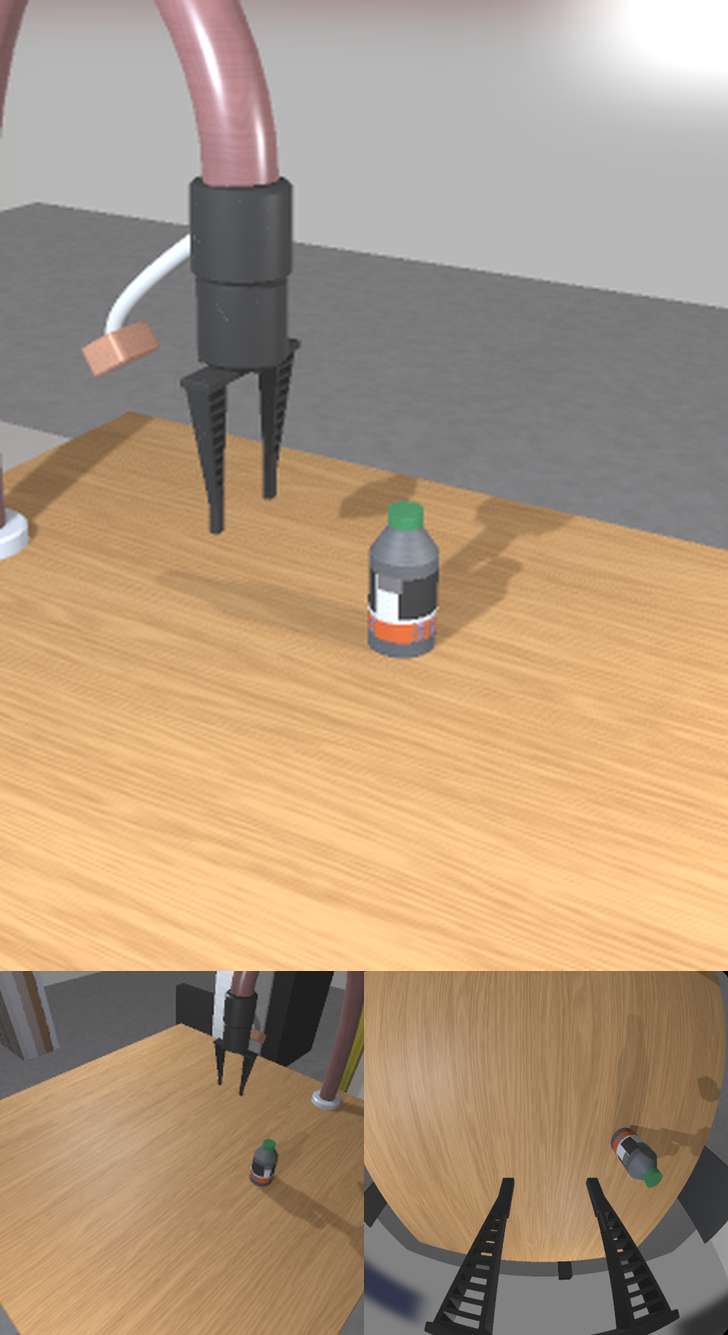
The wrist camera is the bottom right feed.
Input: In the direction the gripper is pointing, how far off is the bottle at x=636, y=1156? Use cm.
Output: 9 cm
Input: Gripper needs to go left or right to reach the bottle at x=636, y=1156?
Output: Right
